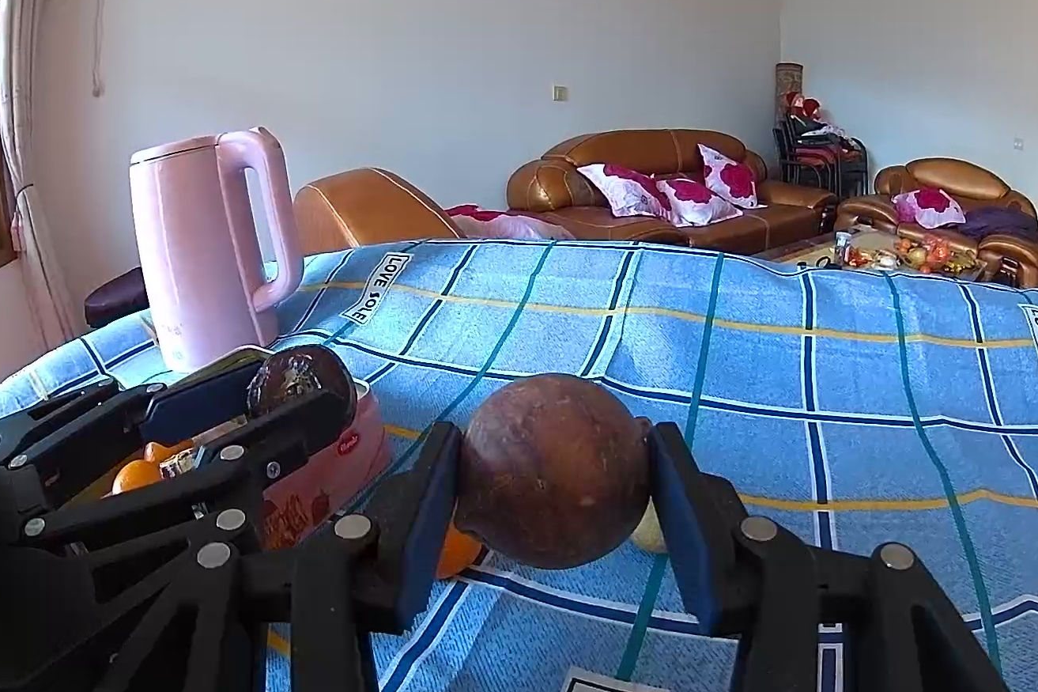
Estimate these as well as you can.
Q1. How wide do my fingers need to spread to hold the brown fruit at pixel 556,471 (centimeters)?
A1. Probably around 4.3 cm.

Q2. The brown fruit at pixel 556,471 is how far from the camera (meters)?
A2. 0.097 m.

